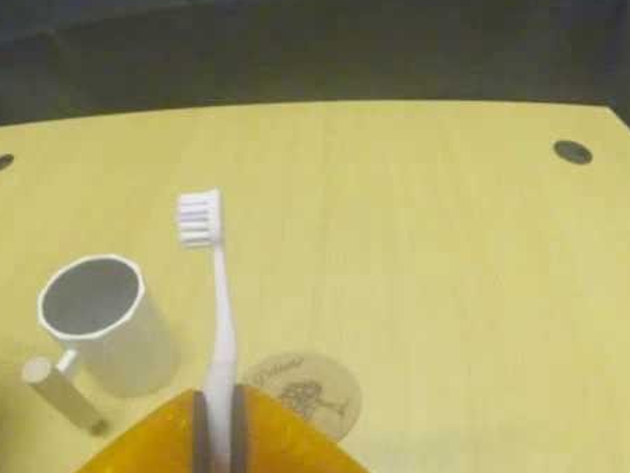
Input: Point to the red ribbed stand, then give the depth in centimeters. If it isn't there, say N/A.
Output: N/A
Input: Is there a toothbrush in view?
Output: yes
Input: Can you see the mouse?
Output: no
